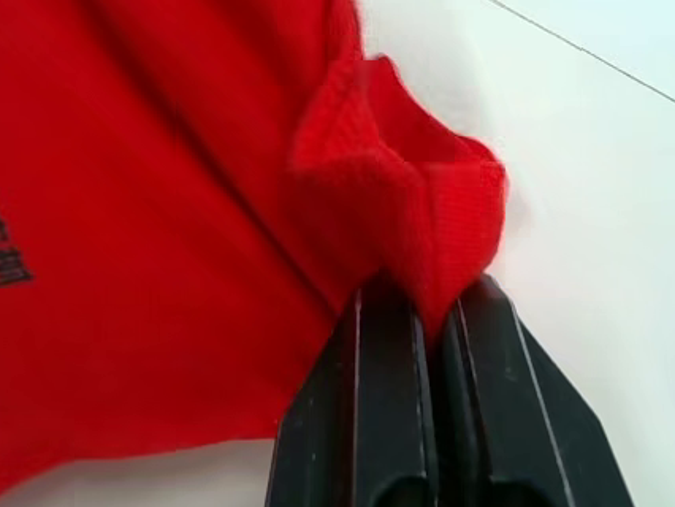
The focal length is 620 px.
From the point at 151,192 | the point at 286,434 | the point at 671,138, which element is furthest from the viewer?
the point at 671,138

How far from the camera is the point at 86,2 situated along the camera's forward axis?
0.396ft

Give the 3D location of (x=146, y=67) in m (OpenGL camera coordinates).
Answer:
(-0.034, 0.034, -0.115)

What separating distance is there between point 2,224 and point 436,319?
0.085 metres

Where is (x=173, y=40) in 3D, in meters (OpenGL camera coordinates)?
(-0.029, 0.038, -0.114)

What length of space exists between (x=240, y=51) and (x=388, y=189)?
4.9 cm

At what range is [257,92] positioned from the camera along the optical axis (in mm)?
109

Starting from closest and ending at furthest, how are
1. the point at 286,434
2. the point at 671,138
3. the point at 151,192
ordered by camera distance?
the point at 286,434 < the point at 151,192 < the point at 671,138

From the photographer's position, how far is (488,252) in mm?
78

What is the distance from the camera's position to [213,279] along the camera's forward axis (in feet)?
0.339

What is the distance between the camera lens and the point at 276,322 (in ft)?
0.329

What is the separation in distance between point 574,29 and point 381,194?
0.152 meters

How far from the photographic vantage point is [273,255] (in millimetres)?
103

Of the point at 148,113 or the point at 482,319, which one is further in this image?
the point at 148,113

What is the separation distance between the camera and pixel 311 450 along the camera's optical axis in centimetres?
6.2

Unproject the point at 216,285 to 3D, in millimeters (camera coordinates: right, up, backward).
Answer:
(-20, -5, -103)

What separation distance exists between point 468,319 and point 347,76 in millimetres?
56

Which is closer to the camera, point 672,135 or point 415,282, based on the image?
point 415,282

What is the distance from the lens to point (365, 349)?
6.7 centimetres

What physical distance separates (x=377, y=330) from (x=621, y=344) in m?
0.081

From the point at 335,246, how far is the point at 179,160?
0.112 feet

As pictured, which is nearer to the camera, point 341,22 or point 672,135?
point 341,22

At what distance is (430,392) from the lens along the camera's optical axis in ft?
0.228
